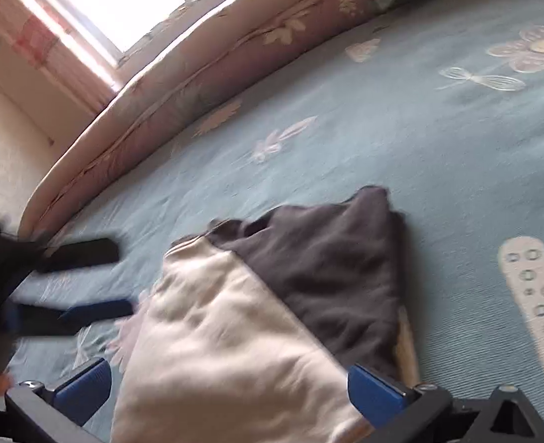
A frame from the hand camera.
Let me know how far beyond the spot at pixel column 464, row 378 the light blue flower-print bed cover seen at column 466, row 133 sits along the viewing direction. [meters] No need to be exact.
around 0.14 m
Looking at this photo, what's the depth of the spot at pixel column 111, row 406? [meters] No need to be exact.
around 0.32 m
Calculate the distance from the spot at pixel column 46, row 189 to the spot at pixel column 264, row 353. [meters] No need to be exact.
around 1.43 m
